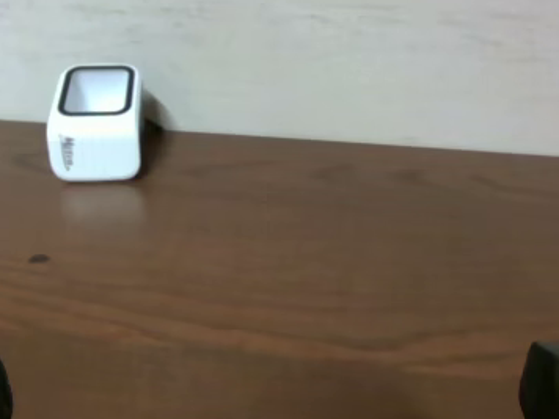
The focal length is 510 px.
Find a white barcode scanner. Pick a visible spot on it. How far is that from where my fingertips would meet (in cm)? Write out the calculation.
Where the fingertips would meet: pixel (255, 395), depth ≈ 9.5 cm
White barcode scanner: pixel (94, 121), depth ≈ 47.8 cm
Forward = object depth - fingertip depth = 47.8 - 9.5 = 38.3 cm
Right of the fingertips ≈ -15.1 cm
Down from the fingertips ≈ -11.6 cm
Total distance = √(forward² + right² + down²) = √(38.3² + (-15.1)² + (-11.6)²) = 42.8 cm
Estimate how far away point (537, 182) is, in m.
0.526
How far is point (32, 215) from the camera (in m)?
0.450
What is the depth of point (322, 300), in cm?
36.1
